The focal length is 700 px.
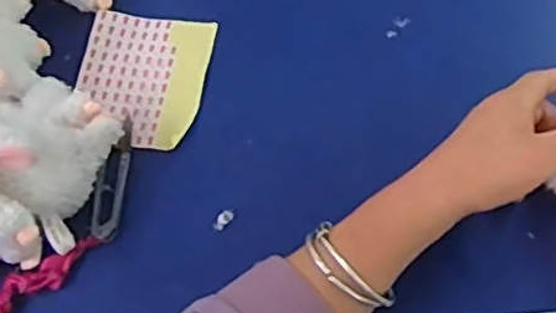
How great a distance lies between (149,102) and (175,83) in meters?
0.026

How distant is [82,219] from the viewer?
52.1 cm

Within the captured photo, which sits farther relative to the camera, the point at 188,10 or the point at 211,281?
the point at 188,10

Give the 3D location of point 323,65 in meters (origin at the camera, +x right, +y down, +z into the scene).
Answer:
(0.037, -0.073, 0.564)

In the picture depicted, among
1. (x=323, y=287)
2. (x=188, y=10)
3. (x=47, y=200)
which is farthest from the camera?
(x=188, y=10)

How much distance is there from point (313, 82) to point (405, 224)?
0.173m

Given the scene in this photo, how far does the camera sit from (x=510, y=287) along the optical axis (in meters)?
0.467

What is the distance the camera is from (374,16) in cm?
58.0

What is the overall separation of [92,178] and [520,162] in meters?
0.298

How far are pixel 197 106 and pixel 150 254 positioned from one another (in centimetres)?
12.3

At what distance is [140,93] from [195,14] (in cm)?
8.7

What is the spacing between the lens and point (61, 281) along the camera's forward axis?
0.500 m

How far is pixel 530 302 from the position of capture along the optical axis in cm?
46.2

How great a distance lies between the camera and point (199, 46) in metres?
0.585

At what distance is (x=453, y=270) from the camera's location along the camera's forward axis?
0.470 meters

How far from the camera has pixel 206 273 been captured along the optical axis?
1.639ft

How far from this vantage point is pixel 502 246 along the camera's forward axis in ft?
1.564

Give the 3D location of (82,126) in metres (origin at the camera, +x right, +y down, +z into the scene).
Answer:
(-0.136, -0.021, 0.507)

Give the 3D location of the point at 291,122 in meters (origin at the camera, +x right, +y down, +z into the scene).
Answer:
(0.010, -0.026, 0.545)

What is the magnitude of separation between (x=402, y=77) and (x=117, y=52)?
23.4 cm

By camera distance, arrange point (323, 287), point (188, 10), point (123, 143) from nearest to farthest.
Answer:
point (323, 287), point (123, 143), point (188, 10)

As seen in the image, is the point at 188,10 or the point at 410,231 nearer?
the point at 410,231
